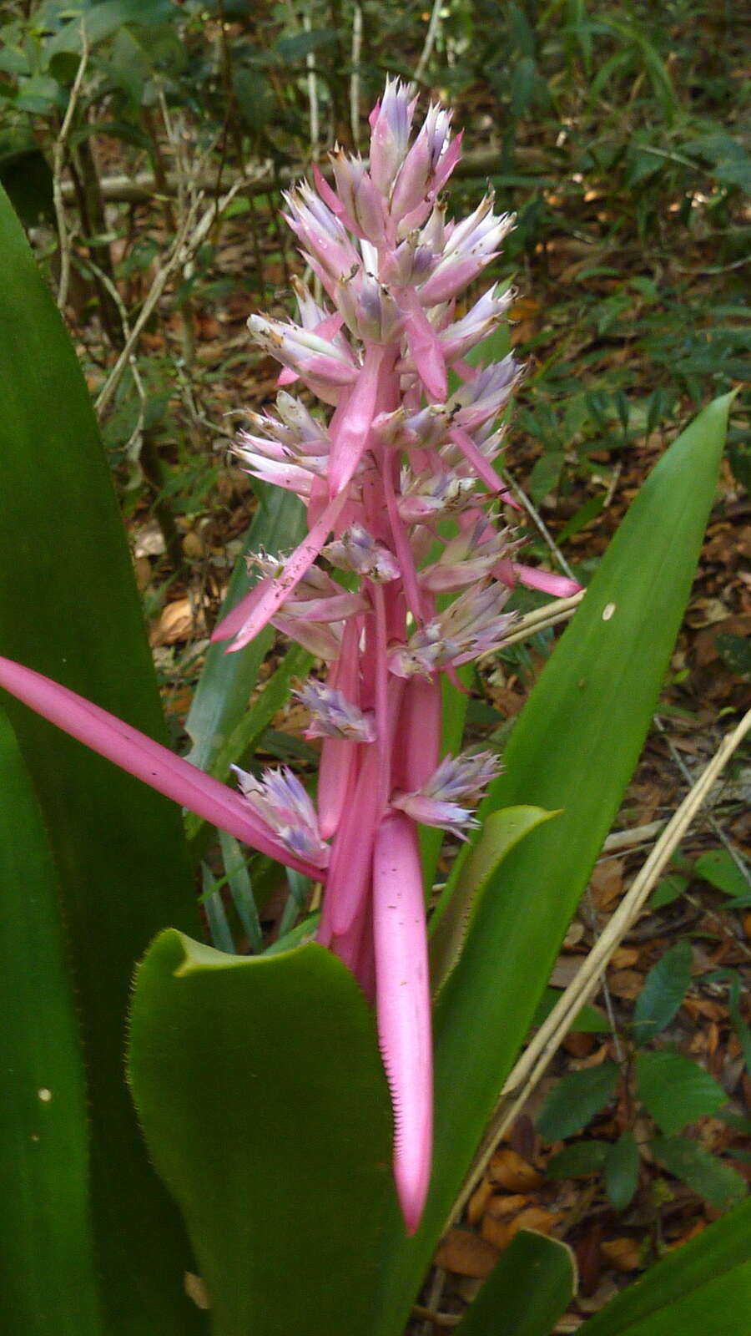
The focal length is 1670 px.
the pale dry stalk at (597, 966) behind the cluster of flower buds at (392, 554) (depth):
6.5in.
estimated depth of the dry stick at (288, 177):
56.1in.
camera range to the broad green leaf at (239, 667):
29.6in.
